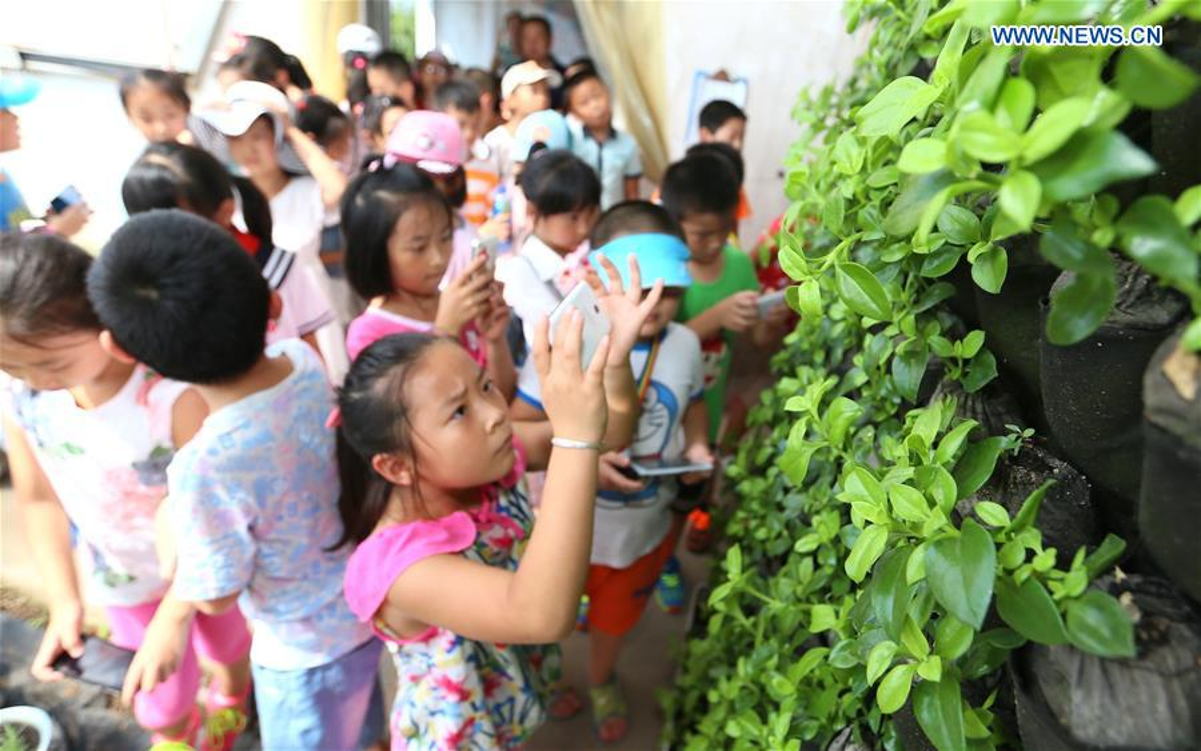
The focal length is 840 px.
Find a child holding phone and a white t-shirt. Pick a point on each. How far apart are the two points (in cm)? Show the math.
Child holding phone: pixel (417, 270), depth ≈ 151.1 cm
White t-shirt: pixel (650, 440), depth ≈ 146.1 cm
Difference in the image plane ≈ 51.7 cm
Depth difference = 151.1 - 146.1 = 5.0 cm
Distance = √(difference in the image plane² + depth difference²) = √(51.7² + 5.0²) = 51.9 cm
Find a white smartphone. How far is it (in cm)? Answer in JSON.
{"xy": [590, 319], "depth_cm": 101.5}
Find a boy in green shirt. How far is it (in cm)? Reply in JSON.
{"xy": [713, 268], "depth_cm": 182.8}
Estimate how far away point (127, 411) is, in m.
1.237
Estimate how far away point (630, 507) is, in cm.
149.6
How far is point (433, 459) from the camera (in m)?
1.056
